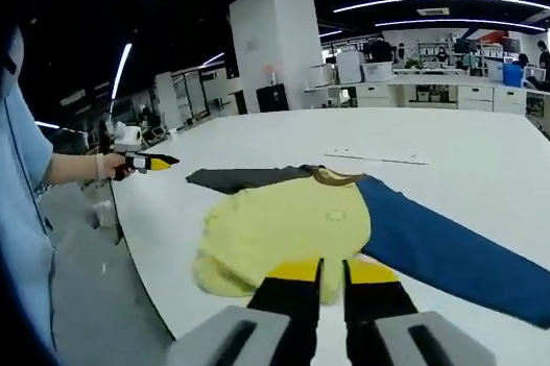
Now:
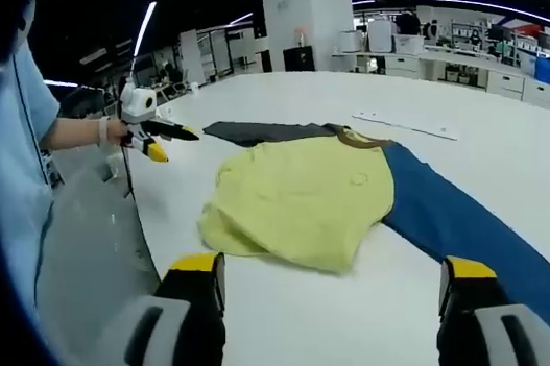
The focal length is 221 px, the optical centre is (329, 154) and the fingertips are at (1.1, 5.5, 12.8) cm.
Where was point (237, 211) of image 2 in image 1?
[227, 256]
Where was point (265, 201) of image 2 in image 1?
[252, 244]
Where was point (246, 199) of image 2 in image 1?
[235, 244]
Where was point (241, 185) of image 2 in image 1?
[229, 230]
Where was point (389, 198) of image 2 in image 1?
[366, 230]
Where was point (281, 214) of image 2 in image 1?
[268, 255]
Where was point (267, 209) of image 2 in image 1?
[254, 251]
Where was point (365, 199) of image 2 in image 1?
[344, 233]
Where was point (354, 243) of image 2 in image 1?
[337, 274]
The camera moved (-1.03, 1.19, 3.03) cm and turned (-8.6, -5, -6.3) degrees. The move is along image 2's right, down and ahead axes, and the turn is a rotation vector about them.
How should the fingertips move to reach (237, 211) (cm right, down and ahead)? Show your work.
Match in image 1: (227, 256)
Lens distortion: too large to triangulate
Depth by eye: about 28.6 cm
Right of the camera: about -13.1 cm
Down from the camera: about 8.1 cm
From the fingertips = (right, down, depth) - fingertips = (-13.1, 8.1, 28.6) - (1.1, 5.5, 12.8) = (-14.2, 2.6, 15.8) cm
Between the fingers? no
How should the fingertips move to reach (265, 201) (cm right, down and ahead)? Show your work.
Match in image 1: (252, 244)
Lens distortion: too large to triangulate
Depth by eye: about 31.6 cm
Right of the camera: about -9.6 cm
Down from the camera: about 7.1 cm
From the fingertips = (right, down, depth) - fingertips = (-9.6, 7.1, 31.6) - (1.1, 5.5, 12.8) = (-10.7, 1.6, 18.8) cm
Between the fingers? no
